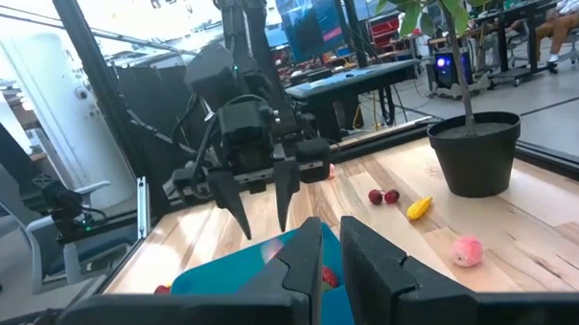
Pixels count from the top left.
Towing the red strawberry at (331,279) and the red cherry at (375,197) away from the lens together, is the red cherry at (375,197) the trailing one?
No.
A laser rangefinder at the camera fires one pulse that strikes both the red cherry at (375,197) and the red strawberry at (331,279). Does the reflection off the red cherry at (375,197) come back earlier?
No.
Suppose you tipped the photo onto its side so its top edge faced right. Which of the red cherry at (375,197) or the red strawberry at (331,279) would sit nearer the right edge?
The red cherry.
